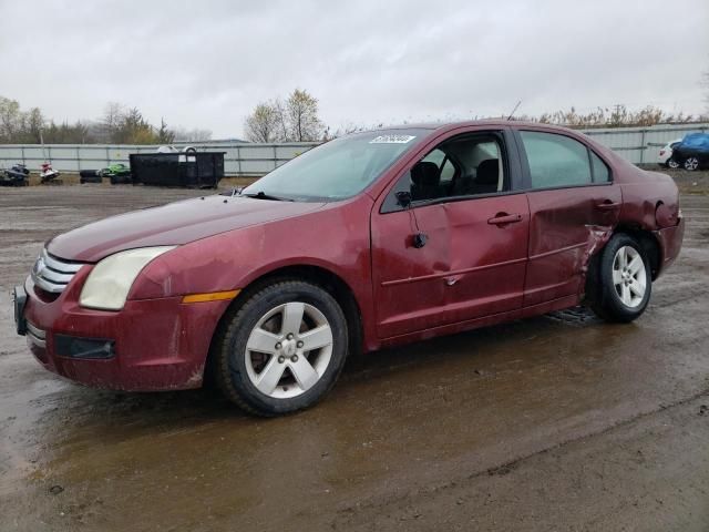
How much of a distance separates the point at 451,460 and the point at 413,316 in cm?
105

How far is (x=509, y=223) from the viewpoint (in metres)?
4.11

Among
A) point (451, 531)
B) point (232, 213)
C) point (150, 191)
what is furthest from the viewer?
point (150, 191)

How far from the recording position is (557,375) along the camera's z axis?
13.0ft

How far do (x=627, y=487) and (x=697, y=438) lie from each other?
69cm

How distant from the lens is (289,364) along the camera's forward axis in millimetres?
3363

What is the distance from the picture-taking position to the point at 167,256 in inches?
120

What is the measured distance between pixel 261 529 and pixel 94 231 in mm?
1969

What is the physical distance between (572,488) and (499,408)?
2.77 ft

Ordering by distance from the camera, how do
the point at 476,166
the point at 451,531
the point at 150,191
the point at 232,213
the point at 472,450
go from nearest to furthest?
the point at 451,531 < the point at 472,450 < the point at 232,213 < the point at 476,166 < the point at 150,191

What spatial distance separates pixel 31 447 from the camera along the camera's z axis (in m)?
3.06

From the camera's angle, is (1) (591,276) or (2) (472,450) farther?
(1) (591,276)

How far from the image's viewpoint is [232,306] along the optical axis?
3.20m

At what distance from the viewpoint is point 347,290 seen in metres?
3.54

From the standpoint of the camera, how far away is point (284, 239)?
129 inches

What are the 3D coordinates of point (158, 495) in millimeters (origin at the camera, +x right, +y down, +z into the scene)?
(-813, 956, 2623)

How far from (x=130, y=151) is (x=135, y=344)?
41.2 m

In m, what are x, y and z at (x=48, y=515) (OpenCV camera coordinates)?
(-1.21, 0.98, 2.48)

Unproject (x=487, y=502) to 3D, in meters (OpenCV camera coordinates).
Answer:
(0.54, 0.96, 2.55)

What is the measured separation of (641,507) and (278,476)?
150 cm

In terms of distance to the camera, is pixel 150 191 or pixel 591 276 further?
pixel 150 191

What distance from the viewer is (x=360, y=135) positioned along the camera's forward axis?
181 inches

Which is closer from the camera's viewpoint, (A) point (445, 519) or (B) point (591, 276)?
(A) point (445, 519)
